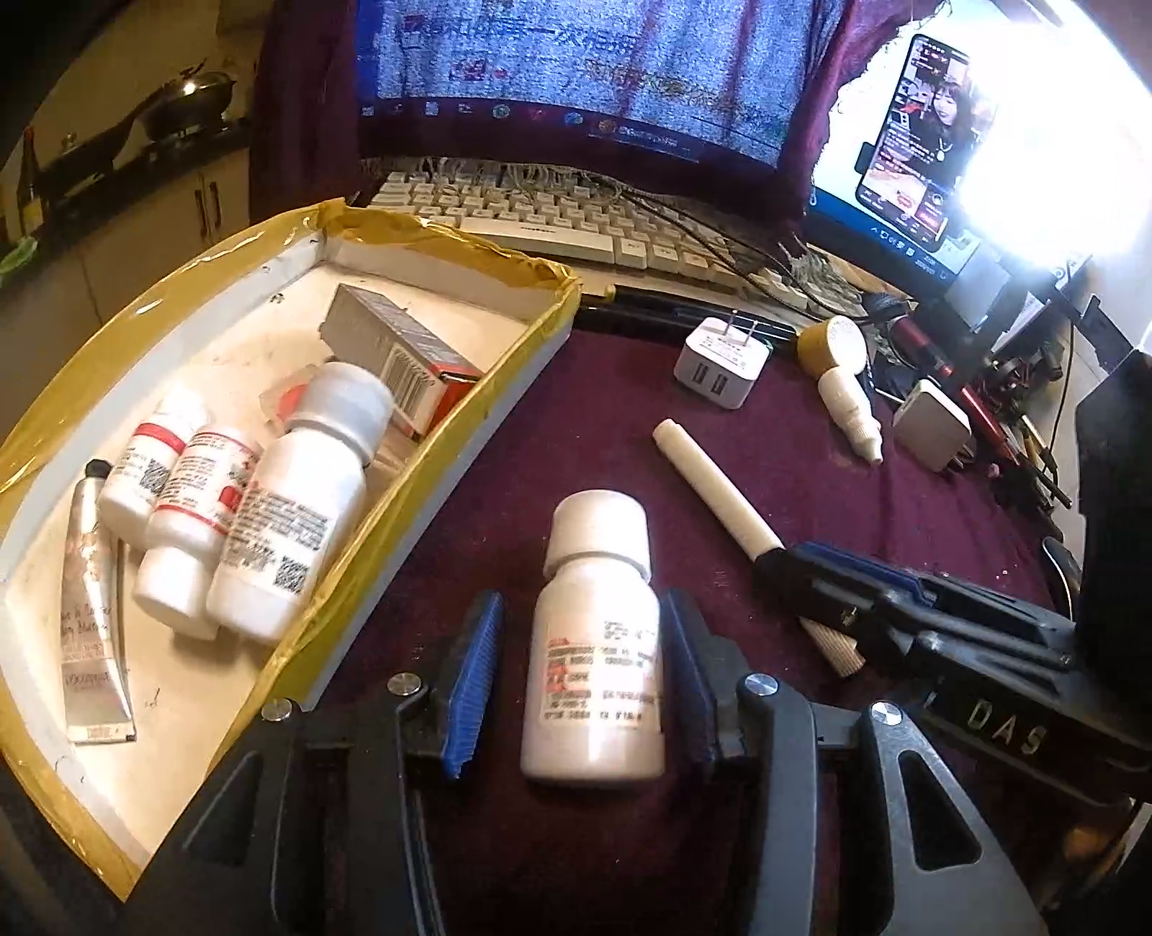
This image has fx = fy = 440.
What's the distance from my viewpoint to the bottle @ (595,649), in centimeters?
8.9

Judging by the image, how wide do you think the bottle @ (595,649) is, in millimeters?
30

